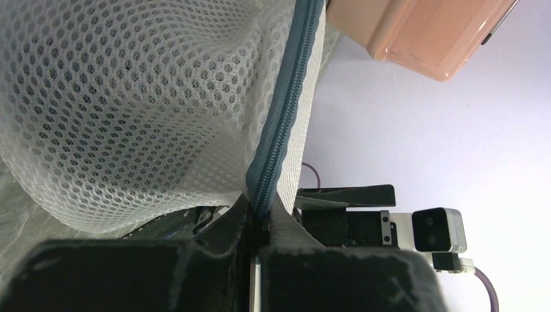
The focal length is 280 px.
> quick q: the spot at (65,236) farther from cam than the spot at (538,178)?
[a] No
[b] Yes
[a] No
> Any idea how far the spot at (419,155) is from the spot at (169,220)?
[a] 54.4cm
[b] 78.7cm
[a] 54.4cm
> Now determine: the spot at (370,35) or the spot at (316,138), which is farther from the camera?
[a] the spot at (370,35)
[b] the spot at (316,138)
[b] the spot at (316,138)
